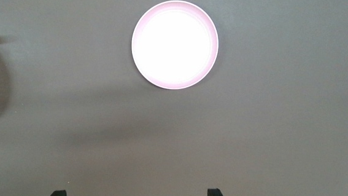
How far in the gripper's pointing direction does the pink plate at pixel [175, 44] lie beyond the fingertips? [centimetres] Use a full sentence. The forward offset of the pink plate at pixel [175, 44] from the gripper's fingertips along the gripper's axis is 40.4 cm.
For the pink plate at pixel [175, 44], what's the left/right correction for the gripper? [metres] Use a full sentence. Centering the tool tip on the pink plate at pixel [175, 44] calls for a sideways translation of 0.066 m to the right.
